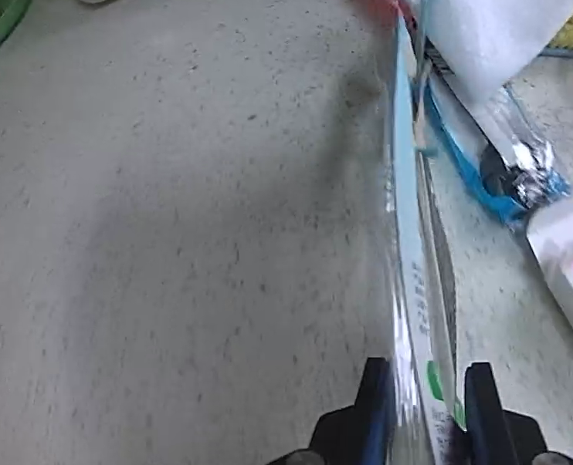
Input: What's the length of the vector from the spot at (544, 65) to the spot at (319, 62) (cm)?
Output: 12.8
Input: What's the length of the vector from the spot at (67, 289) to the spot at (184, 49) (cm)?
Output: 15.2
Input: What's the length of the vector from the spot at (255, 290) to the spot at (232, 121) (cm)?
Output: 9.2
Input: How much farther from the viewer is the spot at (184, 49) than the spot at (67, 289) (cm)?
Output: 5.0
